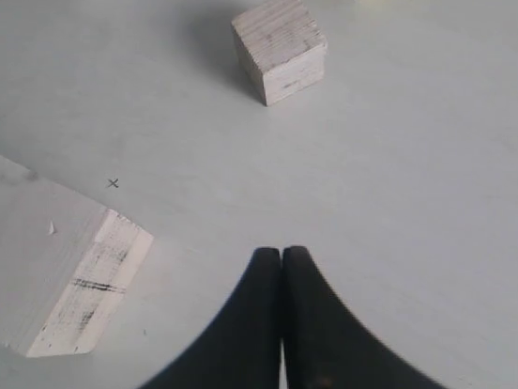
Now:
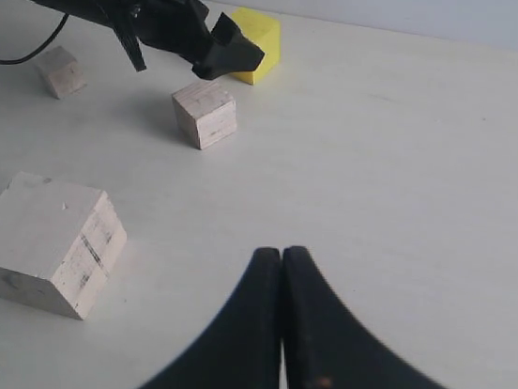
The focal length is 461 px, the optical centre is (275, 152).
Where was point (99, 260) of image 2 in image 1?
[108, 287]
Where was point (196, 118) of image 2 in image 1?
[263, 70]
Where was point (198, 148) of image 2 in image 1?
[264, 104]
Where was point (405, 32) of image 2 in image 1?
out of view
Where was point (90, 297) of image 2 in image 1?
[98, 327]
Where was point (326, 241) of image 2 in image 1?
[434, 292]
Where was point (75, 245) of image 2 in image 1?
[64, 298]
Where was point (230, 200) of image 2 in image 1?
[300, 198]
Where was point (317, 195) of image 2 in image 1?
[431, 211]
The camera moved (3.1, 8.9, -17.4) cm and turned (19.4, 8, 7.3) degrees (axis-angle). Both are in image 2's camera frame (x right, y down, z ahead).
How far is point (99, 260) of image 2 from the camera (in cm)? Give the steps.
Same point in image 1: (108, 287)
Lens distortion: small
With the camera's turn undone = (108, 287) rotated by (-19.4, -8, -7.3) degrees = (23, 535)
Disparity in y = 535 - 260 = 275 px
Pixels from centre = 535 - 152 = 383 px
Depth = (focal length × move down - pixels from centre × move ahead) / disparity = (461 × 8.9 - 383 × (-17.4)) / 275 = (4102.9 - (-6664.2)) / 275 = 10767.1 / 275 = 39.2 cm
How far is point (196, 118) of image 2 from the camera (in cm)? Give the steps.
Same point in image 1: (263, 70)
Lens distortion: small
With the camera's turn undone = (263, 70) rotated by (-19.4, -8, -7.3) degrees = (197, 234)
Disparity in y = 234 - 118 = 116 px
Pixels from centre = 234 - 152 = 82 px
Depth = (focal length × move down - pixels from centre × move ahead) / disparity = (461 × 8.9 - 82 × (-17.4)) / 116 = (4102.9 - (-1426.8)) / 116 = 5529.7 / 116 = 47.7 cm
